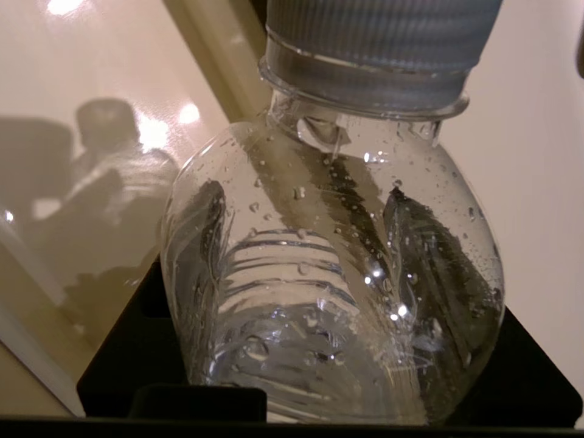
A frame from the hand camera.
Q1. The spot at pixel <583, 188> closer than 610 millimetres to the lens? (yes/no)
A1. yes

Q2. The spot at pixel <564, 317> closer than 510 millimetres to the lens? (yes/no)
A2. yes

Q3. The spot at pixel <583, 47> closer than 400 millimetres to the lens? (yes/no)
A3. yes

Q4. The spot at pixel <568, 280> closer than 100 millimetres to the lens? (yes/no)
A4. no

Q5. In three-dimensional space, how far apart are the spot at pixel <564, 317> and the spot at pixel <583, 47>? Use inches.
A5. The distance is about 7.0 inches.

